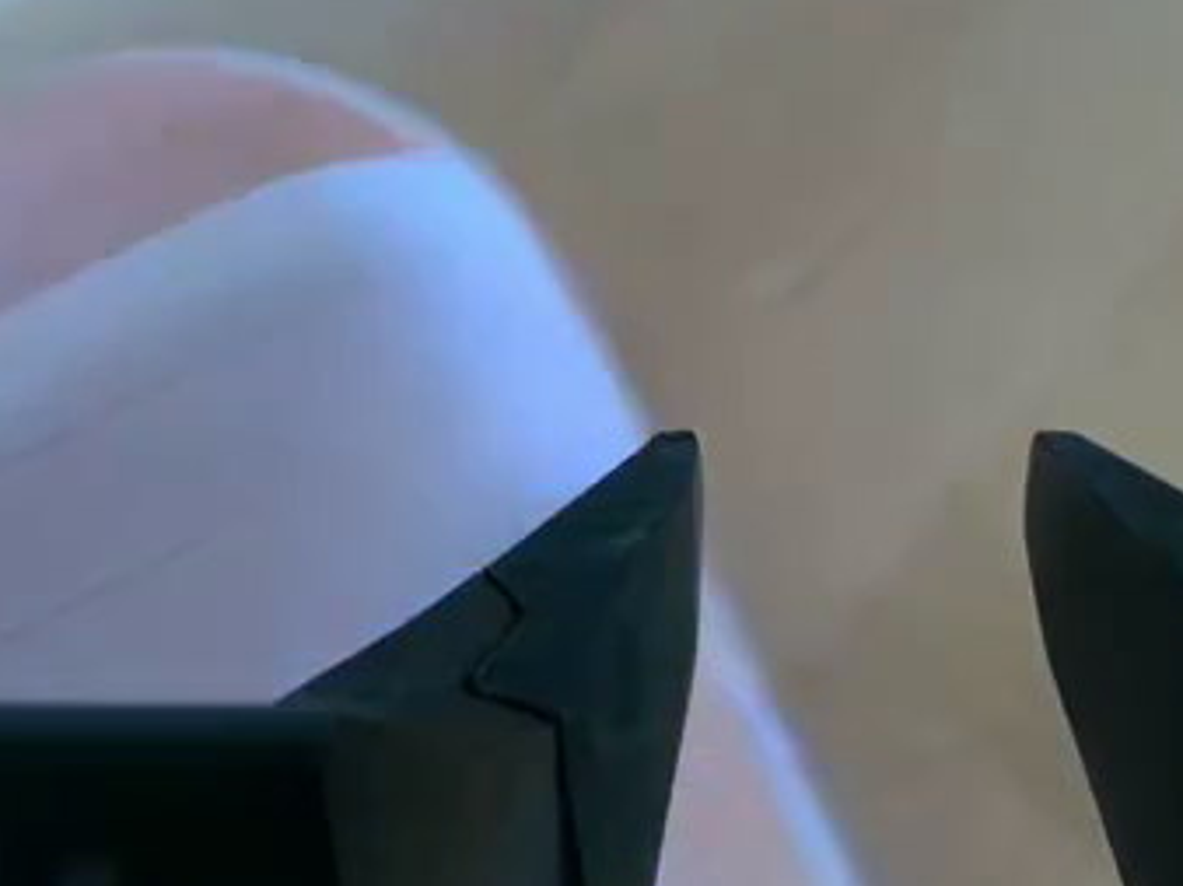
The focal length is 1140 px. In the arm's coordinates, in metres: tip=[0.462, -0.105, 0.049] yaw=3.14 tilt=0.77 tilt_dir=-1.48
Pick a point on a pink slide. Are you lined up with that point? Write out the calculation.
Pink slide: pixel (201, 516)
Going straight down, the gripper lands at: (840, 578)
Error right in the picture ≈ -0.093 m
Error up in the picture ≈ 0.009 m
Picture right, in the arm's axes = (cos(yaw), sin(yaw)) = (cos(3.14), sin(3.14)) = (-1.000, 0.002)
Picture up, in the arm's axes = (-sin(yaw), cos(yaw)) = (-0.002, -1.000)
Move = error right × picture right + error up × picture up = -0.093 × (-1.000, 0.002) + 0.009 × (-0.002, -1.000) = (0.093, -0.009) m
New position = tip + move = (0.462, -0.105) + (0.093, -0.009) = (0.555, -0.114) m
Distance to move = √(0.093² + (-0.009)²) = 0.093 m
Lined up (within 0.02 m)? 0.093 ≥ 0.02, so no
